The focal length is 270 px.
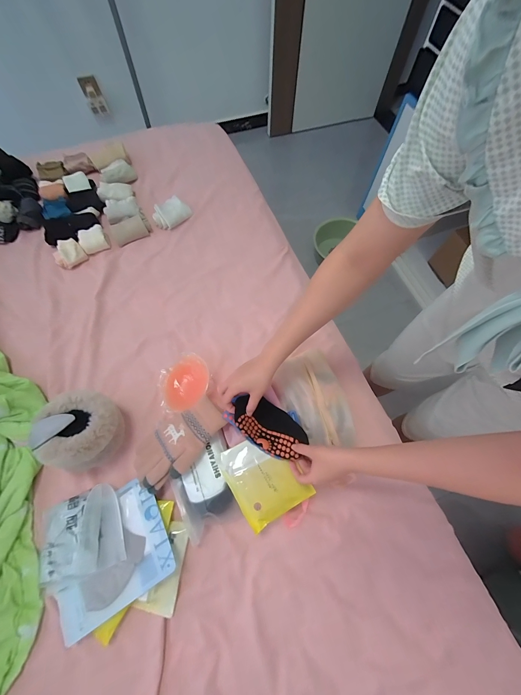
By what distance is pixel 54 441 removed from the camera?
1.573 feet

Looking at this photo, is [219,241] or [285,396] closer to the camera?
[285,396]

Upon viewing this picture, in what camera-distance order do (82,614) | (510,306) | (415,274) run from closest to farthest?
(510,306)
(82,614)
(415,274)

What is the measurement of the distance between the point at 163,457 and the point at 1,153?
3.638 feet

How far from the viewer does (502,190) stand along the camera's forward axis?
208 mm

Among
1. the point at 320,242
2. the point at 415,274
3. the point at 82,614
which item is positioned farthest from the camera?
the point at 320,242

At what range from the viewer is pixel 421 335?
0.597 m

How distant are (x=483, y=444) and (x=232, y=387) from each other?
35.6 cm

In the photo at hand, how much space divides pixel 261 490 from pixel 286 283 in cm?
50.7

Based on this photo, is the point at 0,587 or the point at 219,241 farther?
the point at 219,241

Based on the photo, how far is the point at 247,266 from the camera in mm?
783

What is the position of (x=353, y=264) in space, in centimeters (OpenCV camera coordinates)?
(12.5, -11.1, 36.8)

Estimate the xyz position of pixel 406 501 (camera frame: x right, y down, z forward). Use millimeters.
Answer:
(294, 308, 549)

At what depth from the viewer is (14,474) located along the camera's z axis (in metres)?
0.527

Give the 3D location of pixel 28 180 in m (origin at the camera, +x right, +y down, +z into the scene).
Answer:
(-0.718, -0.517, 0.847)

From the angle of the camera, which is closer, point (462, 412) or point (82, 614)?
point (82, 614)

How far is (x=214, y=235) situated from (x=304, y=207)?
55.86 inches

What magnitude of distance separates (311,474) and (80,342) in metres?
0.608

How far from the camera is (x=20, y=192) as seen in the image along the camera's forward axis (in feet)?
2.640

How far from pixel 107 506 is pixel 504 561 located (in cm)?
118.8

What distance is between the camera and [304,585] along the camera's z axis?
495 mm

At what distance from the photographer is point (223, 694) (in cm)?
44.2

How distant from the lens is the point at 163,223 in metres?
0.803
